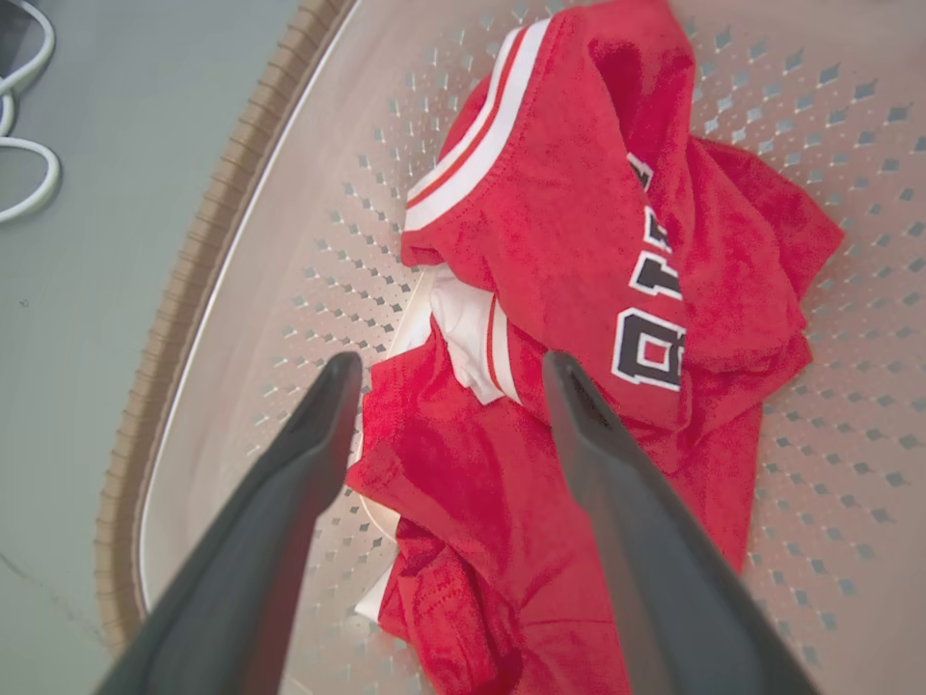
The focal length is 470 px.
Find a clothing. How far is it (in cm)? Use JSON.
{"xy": [564, 250], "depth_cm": 17.0}
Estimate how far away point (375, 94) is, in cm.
18.6
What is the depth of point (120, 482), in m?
0.15
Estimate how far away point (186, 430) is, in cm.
16.8
